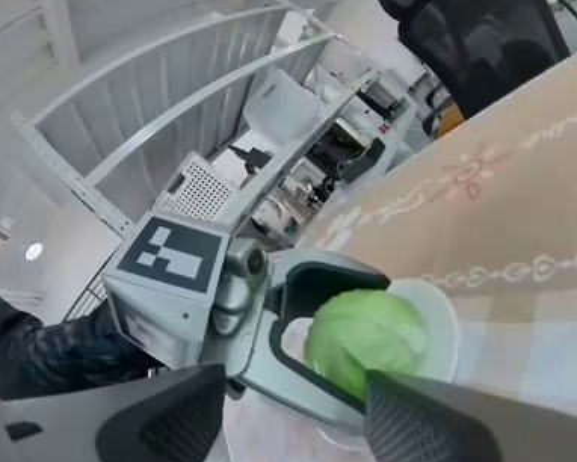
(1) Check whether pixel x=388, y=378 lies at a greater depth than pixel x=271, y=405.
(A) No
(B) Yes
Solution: A
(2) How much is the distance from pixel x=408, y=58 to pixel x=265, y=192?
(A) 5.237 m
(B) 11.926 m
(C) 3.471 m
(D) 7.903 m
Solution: A
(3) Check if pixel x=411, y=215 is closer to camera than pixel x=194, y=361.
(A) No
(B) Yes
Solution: A
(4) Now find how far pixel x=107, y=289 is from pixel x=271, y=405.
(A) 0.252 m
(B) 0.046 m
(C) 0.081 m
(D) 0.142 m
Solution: A
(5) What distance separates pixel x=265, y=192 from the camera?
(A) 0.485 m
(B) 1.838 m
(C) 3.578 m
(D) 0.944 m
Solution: D
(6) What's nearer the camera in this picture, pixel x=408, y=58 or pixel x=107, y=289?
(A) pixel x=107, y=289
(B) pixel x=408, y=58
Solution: A
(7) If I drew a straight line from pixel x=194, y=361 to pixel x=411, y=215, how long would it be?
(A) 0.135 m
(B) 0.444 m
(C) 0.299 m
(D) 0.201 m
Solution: C
